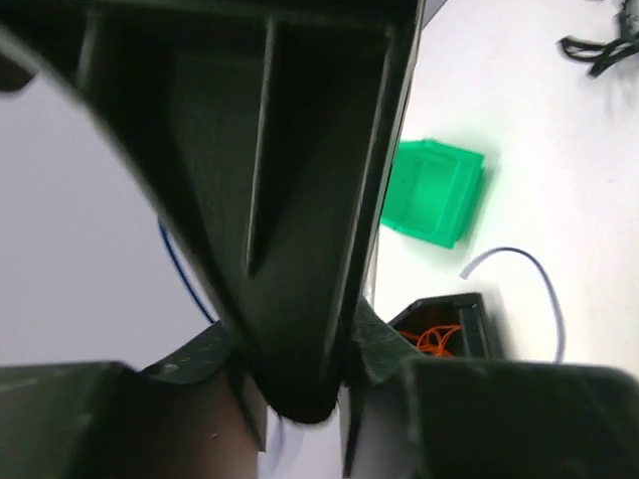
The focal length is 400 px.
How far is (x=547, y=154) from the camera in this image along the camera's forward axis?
0.405 m

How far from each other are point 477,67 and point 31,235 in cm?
68.1

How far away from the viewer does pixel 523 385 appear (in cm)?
4.1

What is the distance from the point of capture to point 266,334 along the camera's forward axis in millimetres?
82

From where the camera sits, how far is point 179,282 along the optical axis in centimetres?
61.5

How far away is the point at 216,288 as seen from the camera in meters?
0.082

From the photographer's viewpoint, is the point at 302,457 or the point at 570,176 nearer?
the point at 570,176

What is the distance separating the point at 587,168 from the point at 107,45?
0.406m

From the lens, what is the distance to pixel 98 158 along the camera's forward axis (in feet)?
2.042

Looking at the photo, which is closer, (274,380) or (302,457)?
(274,380)

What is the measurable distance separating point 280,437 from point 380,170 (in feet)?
2.104

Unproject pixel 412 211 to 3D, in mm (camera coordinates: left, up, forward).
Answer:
(-147, 44, 625)

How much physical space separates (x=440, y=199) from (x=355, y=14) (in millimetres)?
525

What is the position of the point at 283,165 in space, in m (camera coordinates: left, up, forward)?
(0.007, 0.014, 0.077)

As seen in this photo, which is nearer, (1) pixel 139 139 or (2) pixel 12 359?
(1) pixel 139 139

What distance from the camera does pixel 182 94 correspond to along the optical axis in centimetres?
8.0

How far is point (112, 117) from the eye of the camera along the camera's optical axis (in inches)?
3.03

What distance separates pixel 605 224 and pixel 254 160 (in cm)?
36.2

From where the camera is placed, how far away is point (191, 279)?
0.622 metres

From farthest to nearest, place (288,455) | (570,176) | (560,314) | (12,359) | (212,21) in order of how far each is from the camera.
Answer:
1. (288,455)
2. (12,359)
3. (570,176)
4. (560,314)
5. (212,21)

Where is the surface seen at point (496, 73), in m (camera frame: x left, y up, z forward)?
(-0.230, 0.215, 0.510)

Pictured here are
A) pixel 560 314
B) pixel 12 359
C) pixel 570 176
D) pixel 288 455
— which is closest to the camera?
pixel 560 314

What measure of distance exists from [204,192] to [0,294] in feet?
2.030
